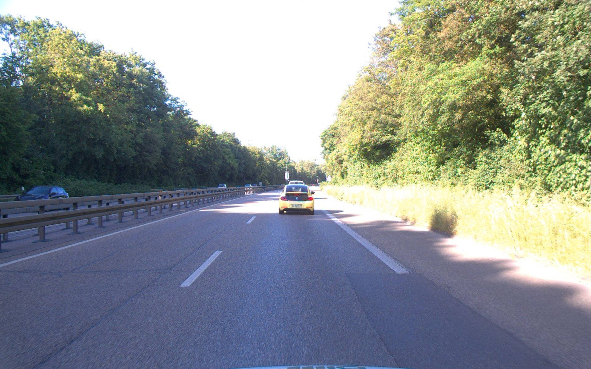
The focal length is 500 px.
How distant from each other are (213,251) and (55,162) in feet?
143

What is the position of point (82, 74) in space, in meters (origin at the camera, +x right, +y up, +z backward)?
(-23.90, 11.17, -54.58)

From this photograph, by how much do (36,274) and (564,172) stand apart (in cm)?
1350

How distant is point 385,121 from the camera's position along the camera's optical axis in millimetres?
40937

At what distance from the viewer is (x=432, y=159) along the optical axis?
98.4 feet

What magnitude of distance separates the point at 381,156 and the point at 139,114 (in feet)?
138

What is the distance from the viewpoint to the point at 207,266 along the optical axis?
29.3 feet

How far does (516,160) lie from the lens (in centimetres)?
1897

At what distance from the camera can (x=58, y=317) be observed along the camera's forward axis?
5514mm

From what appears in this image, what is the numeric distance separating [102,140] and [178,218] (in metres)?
37.9

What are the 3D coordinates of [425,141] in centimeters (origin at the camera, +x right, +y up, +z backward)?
(766, 232, -3043)

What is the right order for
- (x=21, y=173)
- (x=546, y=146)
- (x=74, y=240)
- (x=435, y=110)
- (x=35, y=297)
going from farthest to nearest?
(x=21, y=173), (x=435, y=110), (x=546, y=146), (x=74, y=240), (x=35, y=297)

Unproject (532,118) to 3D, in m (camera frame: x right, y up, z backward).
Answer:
(7.97, 2.07, -17.07)

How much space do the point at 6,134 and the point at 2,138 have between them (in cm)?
66

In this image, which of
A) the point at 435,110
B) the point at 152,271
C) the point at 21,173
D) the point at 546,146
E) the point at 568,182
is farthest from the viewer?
the point at 21,173

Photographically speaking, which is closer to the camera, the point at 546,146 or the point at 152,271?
the point at 152,271

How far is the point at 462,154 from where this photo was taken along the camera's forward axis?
25.6 meters

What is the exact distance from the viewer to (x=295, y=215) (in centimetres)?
2315

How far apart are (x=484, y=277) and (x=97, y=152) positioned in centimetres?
5056

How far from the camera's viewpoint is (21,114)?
3879 centimetres

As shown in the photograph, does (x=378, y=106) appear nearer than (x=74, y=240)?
No

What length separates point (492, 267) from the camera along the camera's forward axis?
947 cm

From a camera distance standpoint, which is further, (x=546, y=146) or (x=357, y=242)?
(x=546, y=146)
